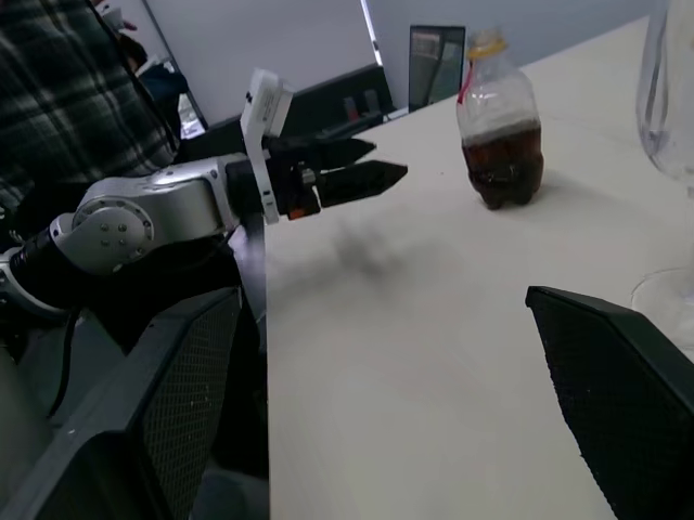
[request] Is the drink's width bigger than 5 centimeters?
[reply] Yes.
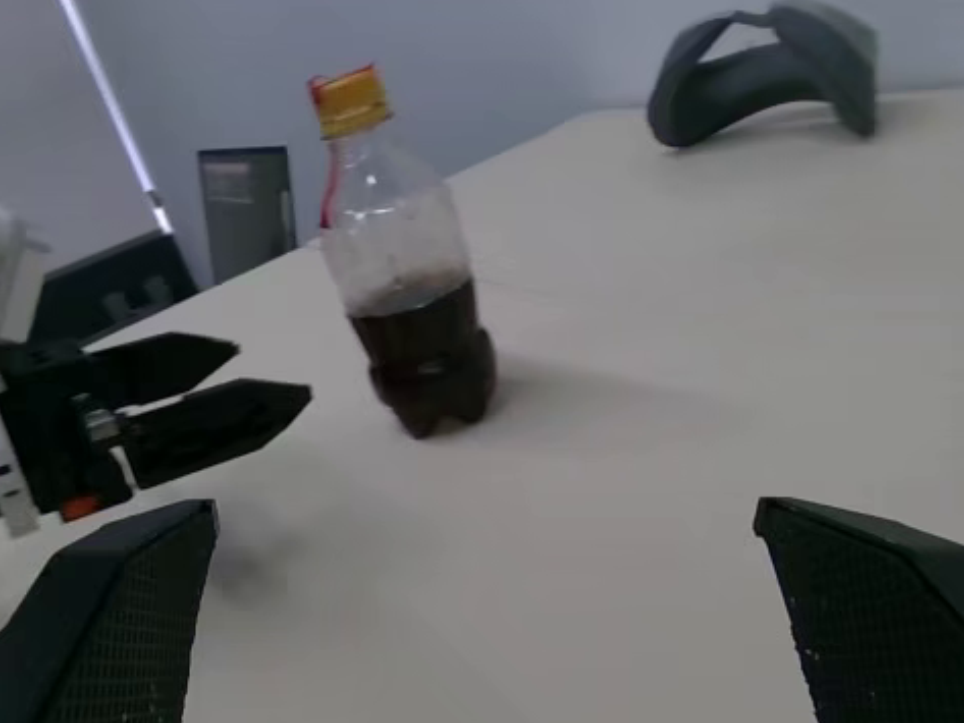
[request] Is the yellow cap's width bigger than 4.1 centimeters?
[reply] No.
